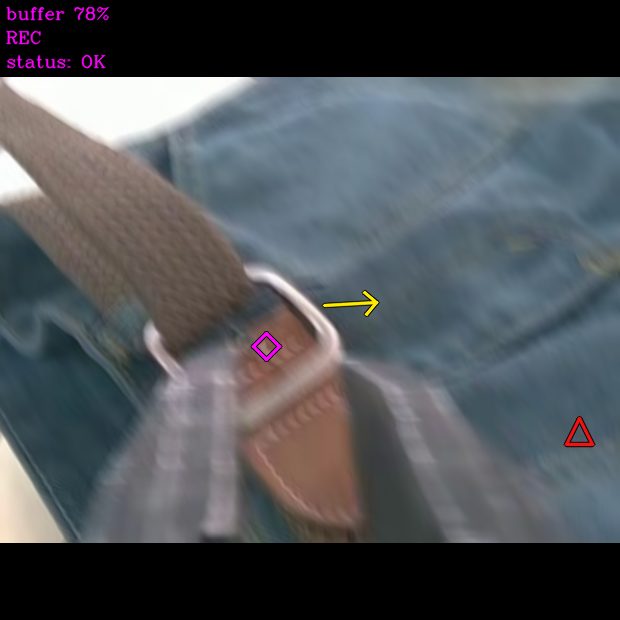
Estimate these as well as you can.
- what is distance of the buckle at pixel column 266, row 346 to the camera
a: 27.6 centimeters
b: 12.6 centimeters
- b
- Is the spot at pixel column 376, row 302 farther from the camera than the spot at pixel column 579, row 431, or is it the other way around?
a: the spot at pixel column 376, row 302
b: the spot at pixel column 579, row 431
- a
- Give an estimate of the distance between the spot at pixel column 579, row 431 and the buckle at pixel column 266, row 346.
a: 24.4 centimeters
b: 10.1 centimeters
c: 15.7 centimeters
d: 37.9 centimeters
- b
